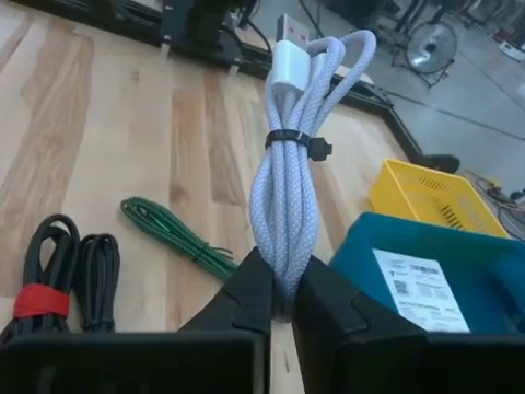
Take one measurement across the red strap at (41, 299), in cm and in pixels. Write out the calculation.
Actual size ≈ 1.7 cm
Opposite edges: (41, 285), (41, 314)
Apparent size = 314 - 285 = 29 px
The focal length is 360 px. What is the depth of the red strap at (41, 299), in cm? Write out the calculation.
Depth = focal length * actual size / apparent size = 360 * 1.7 / 29 = 21.1 cm
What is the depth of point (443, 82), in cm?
398.6
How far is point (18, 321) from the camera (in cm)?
20.5
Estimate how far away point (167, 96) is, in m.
0.450
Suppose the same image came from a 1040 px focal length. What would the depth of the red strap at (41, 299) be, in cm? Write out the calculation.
Depth = focal length * actual size / apparent size = 1040 * 1.7 / 29 = 61.0 cm
